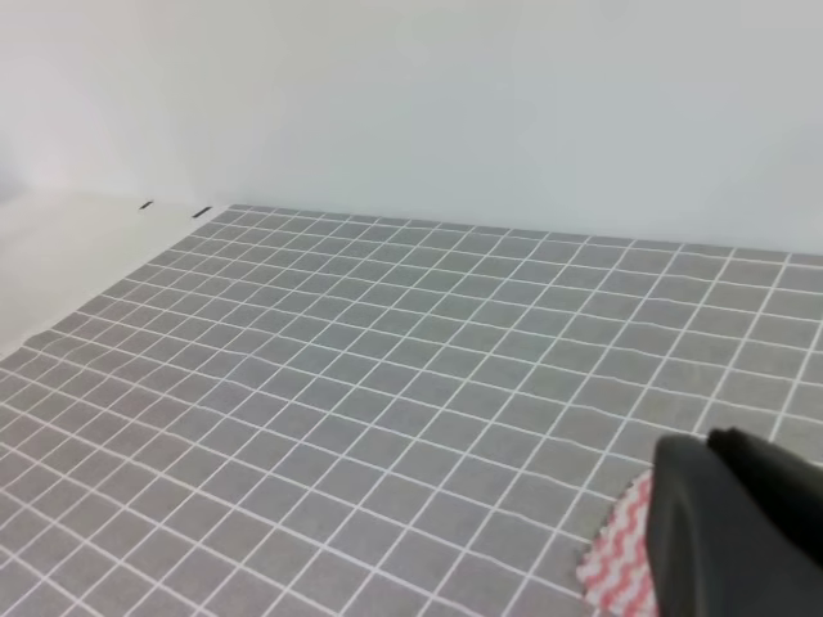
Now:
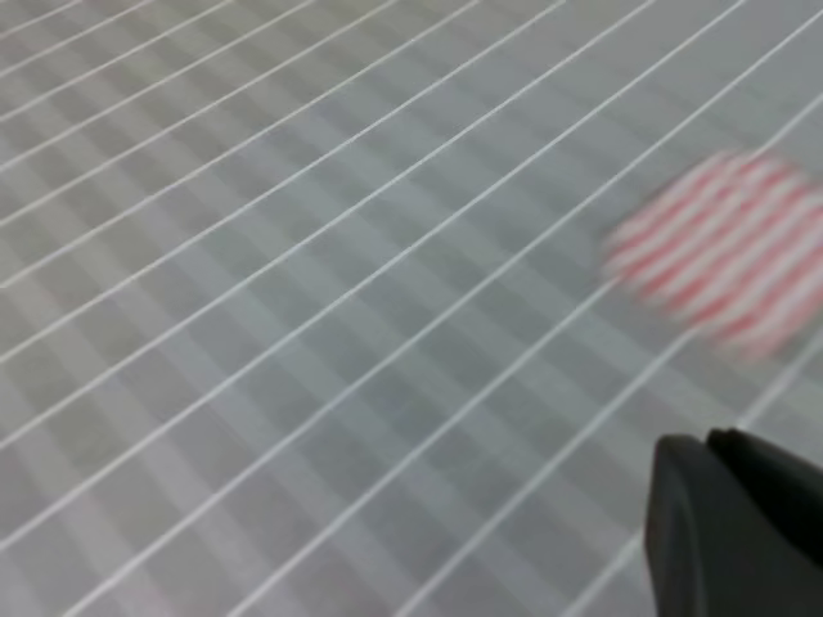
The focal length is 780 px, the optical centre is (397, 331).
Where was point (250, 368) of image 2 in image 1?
out of view
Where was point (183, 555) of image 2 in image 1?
out of view
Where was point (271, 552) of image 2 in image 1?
out of view
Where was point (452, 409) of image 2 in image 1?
out of view
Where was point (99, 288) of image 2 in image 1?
out of view
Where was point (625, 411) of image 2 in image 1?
out of view
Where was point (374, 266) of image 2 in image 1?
out of view
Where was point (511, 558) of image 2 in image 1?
out of view
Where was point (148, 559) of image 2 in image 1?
out of view
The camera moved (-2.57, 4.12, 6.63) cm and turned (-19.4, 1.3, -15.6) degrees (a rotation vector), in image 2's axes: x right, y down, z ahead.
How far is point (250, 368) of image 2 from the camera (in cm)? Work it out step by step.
Match in image 1: out of view, so can't triangulate
Depth ≈ 33.6 cm
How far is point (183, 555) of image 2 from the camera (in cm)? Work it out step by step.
Match in image 1: out of view, so can't triangulate
Depth ≈ 28.5 cm
